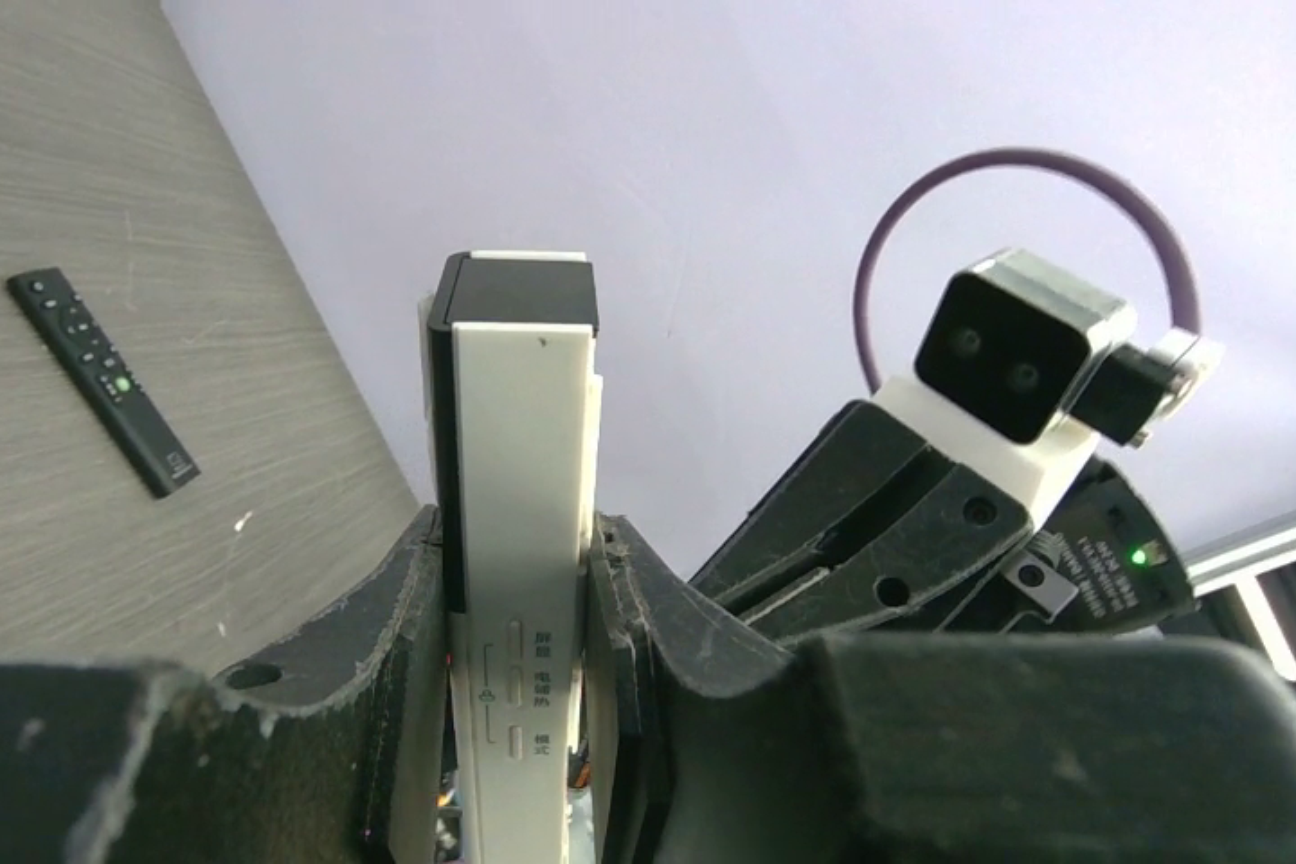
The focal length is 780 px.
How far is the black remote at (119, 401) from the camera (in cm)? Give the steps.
True size ≈ 15.1 cm
Opposite edges: (29, 272), (180, 487)
Apparent size = √((180 − 29)² + (487 − 272)²) = 263 px
Depth = focal length × true size / apparent size = 780 × 15.1 / 263 = 44.8 cm
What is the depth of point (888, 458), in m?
0.21
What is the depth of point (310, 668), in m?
0.07
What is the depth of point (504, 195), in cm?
80.0
